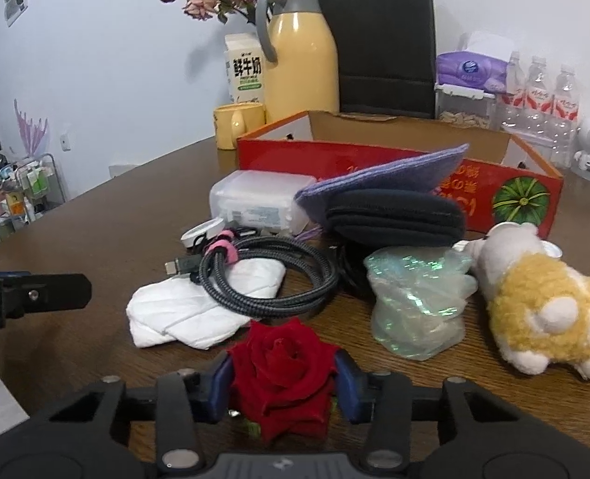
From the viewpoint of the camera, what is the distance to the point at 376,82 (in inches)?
24.59

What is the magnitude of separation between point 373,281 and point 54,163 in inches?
77.16

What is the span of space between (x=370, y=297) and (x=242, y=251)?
100 mm

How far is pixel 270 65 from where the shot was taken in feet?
1.823

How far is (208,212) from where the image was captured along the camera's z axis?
0.362 metres

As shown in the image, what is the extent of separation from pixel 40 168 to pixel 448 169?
6.128 ft

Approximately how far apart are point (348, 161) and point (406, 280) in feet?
0.584

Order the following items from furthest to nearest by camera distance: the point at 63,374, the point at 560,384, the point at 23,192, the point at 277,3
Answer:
1. the point at 23,192
2. the point at 277,3
3. the point at 63,374
4. the point at 560,384

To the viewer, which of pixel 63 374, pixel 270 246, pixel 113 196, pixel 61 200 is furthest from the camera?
pixel 61 200

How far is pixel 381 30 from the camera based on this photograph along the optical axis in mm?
571

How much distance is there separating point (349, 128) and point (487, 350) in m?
0.421

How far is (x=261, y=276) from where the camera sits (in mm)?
230

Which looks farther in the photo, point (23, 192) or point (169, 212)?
point (23, 192)

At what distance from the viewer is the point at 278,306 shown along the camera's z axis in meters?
0.192

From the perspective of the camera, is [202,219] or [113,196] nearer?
[202,219]

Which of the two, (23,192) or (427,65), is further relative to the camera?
(23,192)

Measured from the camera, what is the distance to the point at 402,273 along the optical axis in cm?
16.7

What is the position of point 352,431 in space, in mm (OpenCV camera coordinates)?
(25, 81, 129)

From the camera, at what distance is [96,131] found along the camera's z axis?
1.255m

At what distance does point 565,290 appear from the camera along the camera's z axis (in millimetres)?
130

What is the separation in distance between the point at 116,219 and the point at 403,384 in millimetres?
383

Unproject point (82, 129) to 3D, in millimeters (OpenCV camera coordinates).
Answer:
(-946, -523, 1296)

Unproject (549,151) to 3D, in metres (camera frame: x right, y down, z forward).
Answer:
(0.465, -0.174, 0.496)
